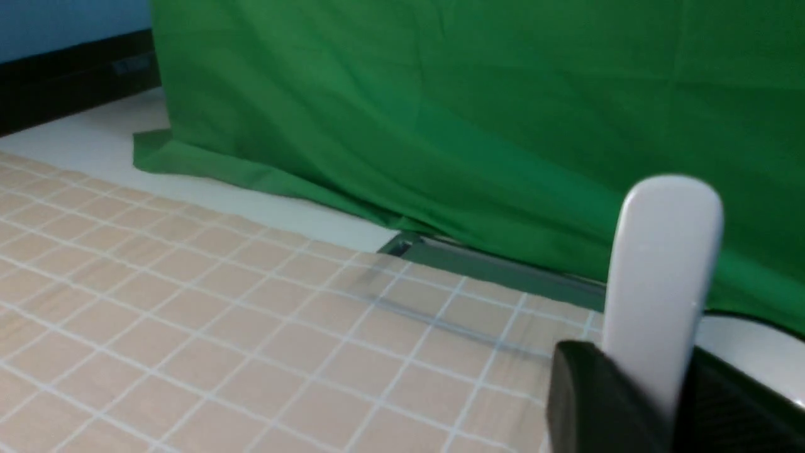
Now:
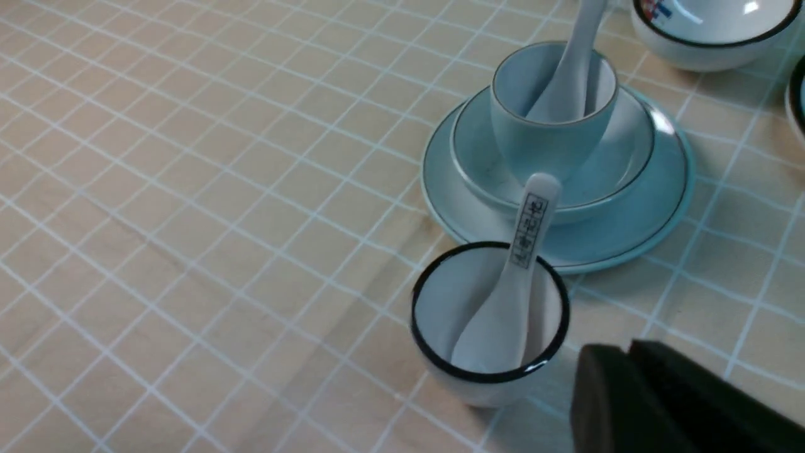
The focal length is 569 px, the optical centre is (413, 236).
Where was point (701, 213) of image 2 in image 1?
out of view
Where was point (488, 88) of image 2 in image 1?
out of view
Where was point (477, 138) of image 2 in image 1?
out of view
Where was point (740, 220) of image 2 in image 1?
out of view
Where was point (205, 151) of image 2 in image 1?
out of view
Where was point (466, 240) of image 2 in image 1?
out of view
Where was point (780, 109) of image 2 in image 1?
out of view
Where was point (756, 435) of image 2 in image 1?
on the gripper
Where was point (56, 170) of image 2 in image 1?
out of view
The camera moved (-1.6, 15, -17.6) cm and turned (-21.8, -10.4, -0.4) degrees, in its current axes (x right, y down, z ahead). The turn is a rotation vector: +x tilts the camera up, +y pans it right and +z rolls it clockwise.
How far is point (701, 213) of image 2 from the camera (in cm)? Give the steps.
Match in image 1: out of view, so can't triangulate
Depth by eye ≈ 38.3 cm
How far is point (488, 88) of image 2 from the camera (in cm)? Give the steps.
Match in image 1: out of view, so can't triangulate
Depth by eye ≈ 40.5 cm
